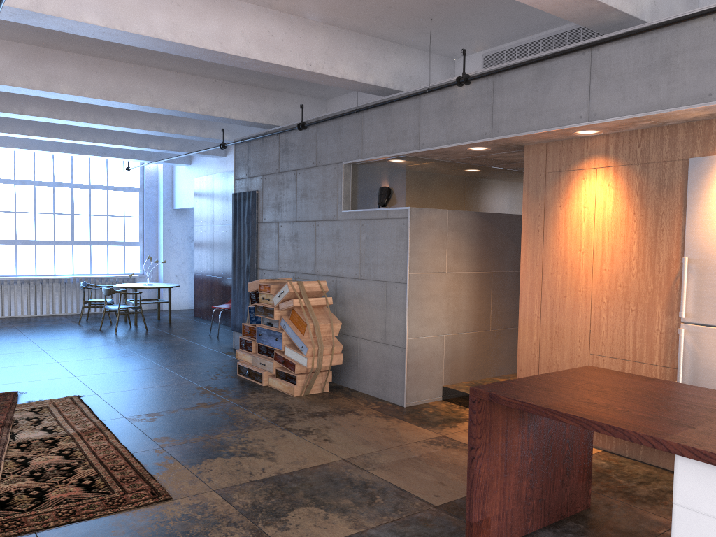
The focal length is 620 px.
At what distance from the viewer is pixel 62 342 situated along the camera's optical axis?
10297 millimetres

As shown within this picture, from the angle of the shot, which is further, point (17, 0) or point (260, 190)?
point (260, 190)

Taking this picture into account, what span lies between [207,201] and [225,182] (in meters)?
1.02

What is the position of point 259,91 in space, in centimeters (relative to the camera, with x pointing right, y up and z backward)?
(-180, 275, -895)

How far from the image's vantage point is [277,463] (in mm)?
4892

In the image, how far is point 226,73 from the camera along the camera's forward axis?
821 cm

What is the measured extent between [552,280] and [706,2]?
261 cm

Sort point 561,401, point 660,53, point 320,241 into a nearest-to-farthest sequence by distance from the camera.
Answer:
1. point 561,401
2. point 660,53
3. point 320,241

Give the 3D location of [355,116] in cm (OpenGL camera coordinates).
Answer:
(-34, 194, -726)

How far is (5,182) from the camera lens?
13.5 metres

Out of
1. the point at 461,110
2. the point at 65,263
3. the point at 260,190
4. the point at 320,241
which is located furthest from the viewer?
the point at 65,263

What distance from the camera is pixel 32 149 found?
12266mm

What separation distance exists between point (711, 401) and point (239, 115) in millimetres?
7326

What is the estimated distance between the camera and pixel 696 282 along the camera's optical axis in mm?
4618

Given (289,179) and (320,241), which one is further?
(289,179)

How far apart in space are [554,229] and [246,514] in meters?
3.57

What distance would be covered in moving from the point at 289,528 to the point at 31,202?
12.8 meters

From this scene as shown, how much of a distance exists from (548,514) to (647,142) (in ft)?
9.78

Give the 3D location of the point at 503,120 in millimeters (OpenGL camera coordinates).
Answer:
(1057, 1430, -5485)

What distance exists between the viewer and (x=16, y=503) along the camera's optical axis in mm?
4035

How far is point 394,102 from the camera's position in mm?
6549

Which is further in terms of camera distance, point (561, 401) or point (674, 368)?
point (674, 368)

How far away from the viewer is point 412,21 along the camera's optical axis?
20.2 feet
